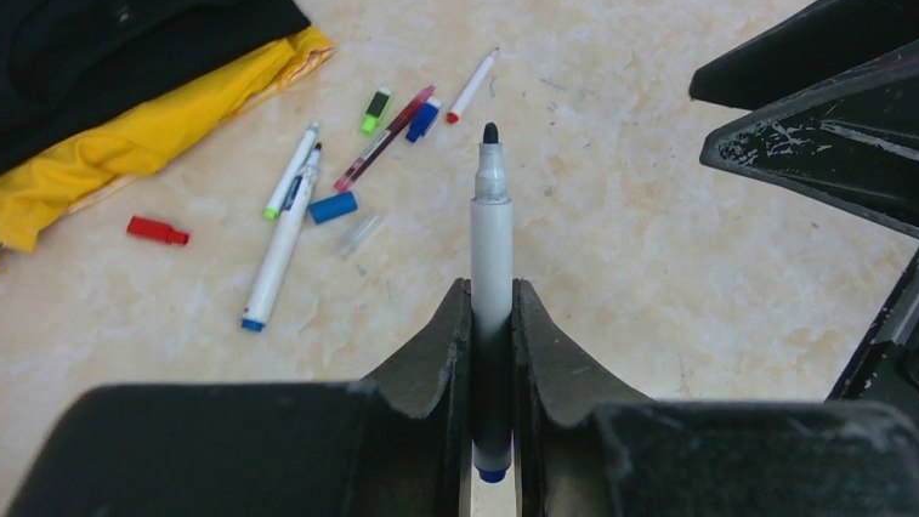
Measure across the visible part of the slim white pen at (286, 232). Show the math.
True size ~ 13.8 cm
Edge pixels: (250, 331), (319, 143)
Apparent size = sqrt((319 - 250)**2 + (331 - 143)**2) = 200 px
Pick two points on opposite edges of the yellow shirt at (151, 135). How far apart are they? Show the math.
True size ~ 4.0 cm
Edge pixels: (136, 106), (167, 163)
Apparent size = sqrt((167 - 136)**2 + (163 - 106)**2) = 65 px
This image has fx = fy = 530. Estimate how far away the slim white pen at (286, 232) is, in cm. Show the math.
Depth = focal length * true size / apparent size = 530 * 13.8 / 200 = 36.6 cm
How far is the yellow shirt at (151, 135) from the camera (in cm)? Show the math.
Depth = focal length * true size / apparent size = 530 * 4.0 / 65 = 32.6 cm
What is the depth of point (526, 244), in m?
0.395
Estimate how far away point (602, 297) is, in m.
0.393
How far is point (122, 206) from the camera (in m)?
0.344
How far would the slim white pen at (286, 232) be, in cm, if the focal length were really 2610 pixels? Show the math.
Depth = focal length * true size / apparent size = 2610 * 13.8 / 200 = 180.1 cm
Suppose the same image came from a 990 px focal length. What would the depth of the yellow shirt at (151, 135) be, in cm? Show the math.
Depth = focal length * true size / apparent size = 990 * 4.0 / 65 = 60.9 cm
